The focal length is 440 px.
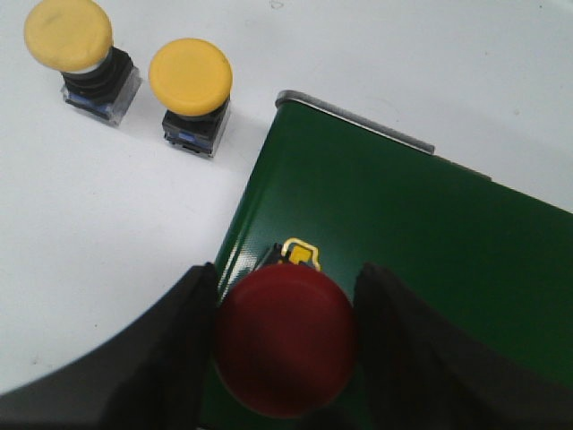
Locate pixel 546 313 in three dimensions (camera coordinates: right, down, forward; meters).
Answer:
(0.124, 0.057, 0.212)

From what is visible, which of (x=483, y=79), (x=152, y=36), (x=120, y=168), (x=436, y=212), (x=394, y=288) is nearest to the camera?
(x=394, y=288)

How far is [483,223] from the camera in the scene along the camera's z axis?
8.52 inches

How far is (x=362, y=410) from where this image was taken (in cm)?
19.0

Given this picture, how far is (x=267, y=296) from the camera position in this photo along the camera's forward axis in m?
0.11

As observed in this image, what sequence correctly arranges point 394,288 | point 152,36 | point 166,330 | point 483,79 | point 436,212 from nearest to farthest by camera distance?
point 166,330
point 394,288
point 436,212
point 152,36
point 483,79

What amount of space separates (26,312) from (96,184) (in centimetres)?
8.0

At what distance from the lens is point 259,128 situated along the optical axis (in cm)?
28.6

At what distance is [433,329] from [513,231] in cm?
15.5

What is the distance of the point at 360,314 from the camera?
12.2 centimetres

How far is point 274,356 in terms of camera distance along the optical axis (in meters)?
0.11

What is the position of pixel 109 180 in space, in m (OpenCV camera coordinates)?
(-0.107, -0.009, 0.267)

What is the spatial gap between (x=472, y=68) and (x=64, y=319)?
0.31 meters

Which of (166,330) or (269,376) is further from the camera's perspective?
(269,376)

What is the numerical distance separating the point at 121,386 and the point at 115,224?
21.3cm

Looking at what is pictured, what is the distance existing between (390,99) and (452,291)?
0.476 ft

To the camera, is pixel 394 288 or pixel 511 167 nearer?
pixel 394 288

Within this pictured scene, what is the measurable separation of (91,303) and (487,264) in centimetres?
21.3

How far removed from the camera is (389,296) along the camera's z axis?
0.10m

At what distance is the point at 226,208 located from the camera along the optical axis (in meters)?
0.27

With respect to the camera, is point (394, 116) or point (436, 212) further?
point (394, 116)

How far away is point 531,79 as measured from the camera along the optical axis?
318mm

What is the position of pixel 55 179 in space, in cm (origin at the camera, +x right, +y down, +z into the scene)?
(-13.7, -0.9, 26.3)
